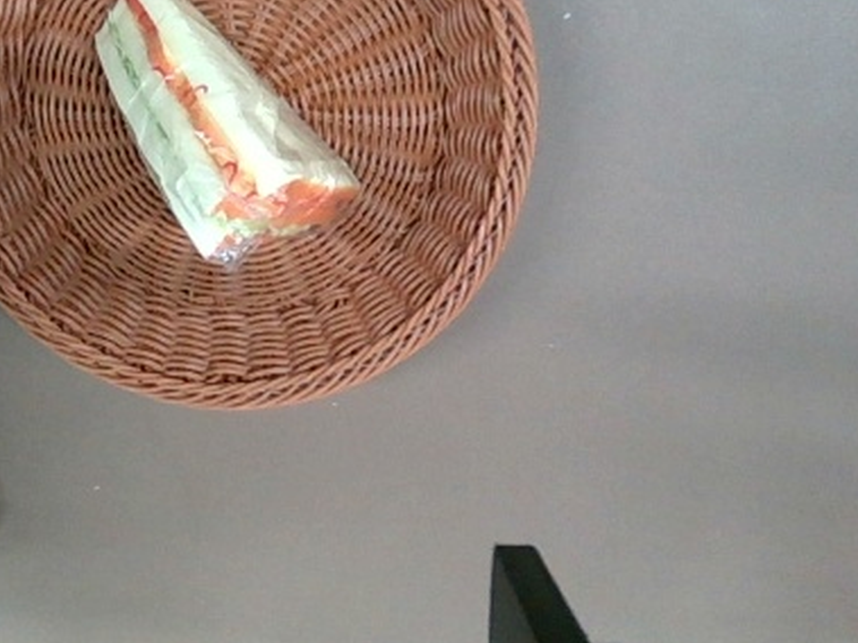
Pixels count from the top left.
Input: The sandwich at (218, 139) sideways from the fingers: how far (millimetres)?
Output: 22 millimetres to the left
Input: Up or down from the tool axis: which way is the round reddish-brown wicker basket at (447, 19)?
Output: Up
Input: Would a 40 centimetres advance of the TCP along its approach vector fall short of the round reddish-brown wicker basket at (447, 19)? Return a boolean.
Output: False
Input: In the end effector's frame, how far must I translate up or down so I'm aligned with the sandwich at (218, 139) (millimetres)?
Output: 75 millimetres up
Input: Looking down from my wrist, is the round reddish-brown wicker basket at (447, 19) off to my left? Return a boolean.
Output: False
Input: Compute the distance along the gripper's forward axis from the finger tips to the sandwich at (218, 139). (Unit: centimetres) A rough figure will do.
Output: Around 21 centimetres
